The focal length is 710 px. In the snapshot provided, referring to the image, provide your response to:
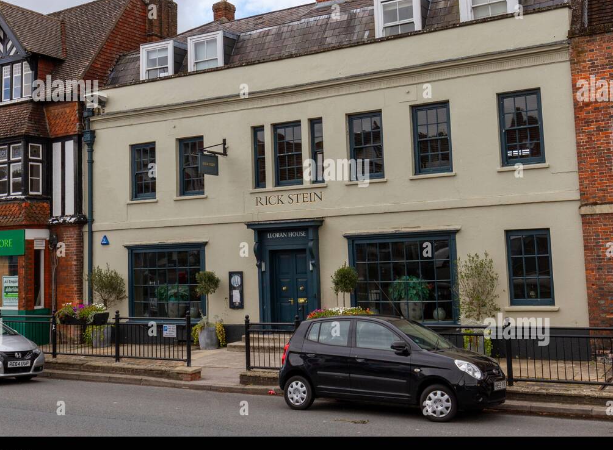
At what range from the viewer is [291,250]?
18.8m

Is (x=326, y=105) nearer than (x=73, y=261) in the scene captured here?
Yes

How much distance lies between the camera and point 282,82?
62.3ft

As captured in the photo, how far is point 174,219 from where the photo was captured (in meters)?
20.5

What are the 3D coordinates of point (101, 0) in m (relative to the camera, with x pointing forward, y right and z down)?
(25.26, -7.33, -8.02)

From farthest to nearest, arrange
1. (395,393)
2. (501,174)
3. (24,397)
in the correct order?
(501,174) → (24,397) → (395,393)

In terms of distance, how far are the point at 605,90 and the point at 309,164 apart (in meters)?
7.52

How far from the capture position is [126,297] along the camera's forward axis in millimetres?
21245

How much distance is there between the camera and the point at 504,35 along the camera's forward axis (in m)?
16.0

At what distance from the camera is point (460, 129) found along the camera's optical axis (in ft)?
53.9

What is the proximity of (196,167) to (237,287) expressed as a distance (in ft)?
12.4

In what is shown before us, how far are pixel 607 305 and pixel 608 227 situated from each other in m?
1.63

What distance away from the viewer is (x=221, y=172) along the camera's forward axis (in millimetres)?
19859

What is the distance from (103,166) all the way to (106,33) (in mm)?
4884

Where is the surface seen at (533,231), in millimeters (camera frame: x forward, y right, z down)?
(15602, 5089, 145)

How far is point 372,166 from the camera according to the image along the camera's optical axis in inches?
701

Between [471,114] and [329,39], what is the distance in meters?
5.13

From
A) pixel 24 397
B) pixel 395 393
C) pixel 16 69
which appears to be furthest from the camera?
pixel 16 69

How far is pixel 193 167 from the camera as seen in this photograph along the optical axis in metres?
20.5

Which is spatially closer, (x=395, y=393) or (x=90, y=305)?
(x=395, y=393)

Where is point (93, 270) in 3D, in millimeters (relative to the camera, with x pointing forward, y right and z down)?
(21638, -6426, 1363)

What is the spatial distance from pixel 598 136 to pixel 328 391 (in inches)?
319

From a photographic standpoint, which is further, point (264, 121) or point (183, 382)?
point (264, 121)
